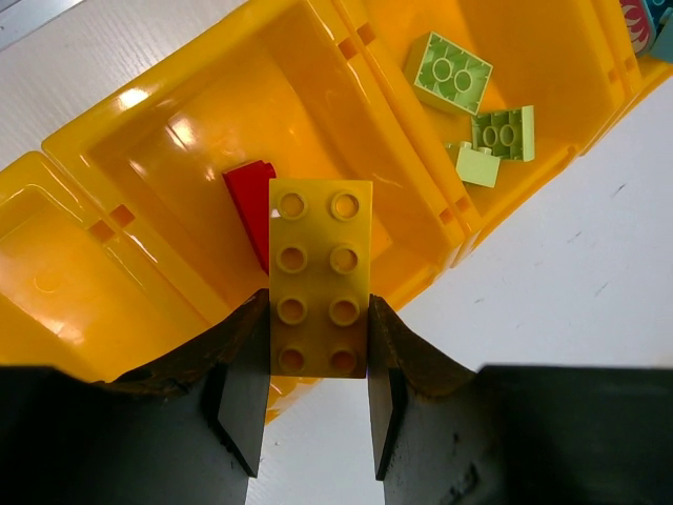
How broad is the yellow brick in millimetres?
Width-wise, the yellow brick comes in at 31 millimeters.
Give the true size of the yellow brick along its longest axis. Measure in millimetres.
At full length, the yellow brick measures close to 62 millimeters.
